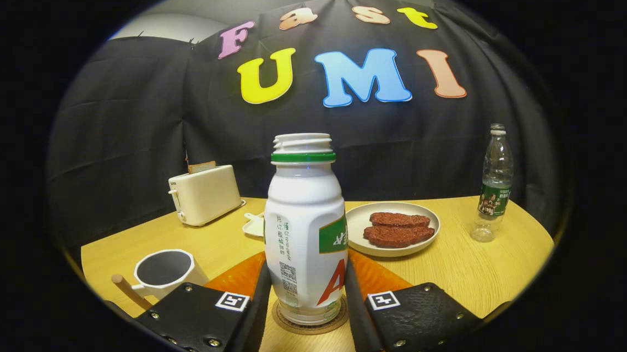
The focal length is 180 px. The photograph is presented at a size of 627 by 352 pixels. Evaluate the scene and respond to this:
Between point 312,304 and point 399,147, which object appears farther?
point 399,147

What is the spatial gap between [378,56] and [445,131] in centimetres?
41.9

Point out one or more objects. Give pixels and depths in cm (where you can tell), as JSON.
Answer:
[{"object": "round wooden table", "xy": [465, 267]}, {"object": "orange mat", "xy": [237, 277], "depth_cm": 8.9}, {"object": "white cup", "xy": [165, 270]}, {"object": "white toaster", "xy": [204, 193], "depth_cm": 49.5}, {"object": "white juice bottle", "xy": [305, 223], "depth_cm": 8.9}, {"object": "clear water bottle", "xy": [495, 185]}]

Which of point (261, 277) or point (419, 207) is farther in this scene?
point (419, 207)

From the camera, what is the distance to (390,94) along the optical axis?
0.56m

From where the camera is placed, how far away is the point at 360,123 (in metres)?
0.63

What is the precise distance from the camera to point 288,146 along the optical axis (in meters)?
0.10

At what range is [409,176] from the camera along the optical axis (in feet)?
2.01

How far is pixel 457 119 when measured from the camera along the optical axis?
19.01 inches

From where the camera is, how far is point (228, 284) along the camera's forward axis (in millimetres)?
80

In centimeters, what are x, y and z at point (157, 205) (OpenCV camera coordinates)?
(-95.9, 20.3, 78.9)

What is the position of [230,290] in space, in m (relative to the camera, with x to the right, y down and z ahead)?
(-0.046, 0.073, 0.073)

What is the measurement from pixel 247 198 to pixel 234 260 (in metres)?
0.52

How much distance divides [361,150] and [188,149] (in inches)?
42.57

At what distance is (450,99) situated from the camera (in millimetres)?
474

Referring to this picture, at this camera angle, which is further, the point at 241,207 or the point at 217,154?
the point at 217,154

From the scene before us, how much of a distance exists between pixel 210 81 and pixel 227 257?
1.15 metres

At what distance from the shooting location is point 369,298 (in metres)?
0.06
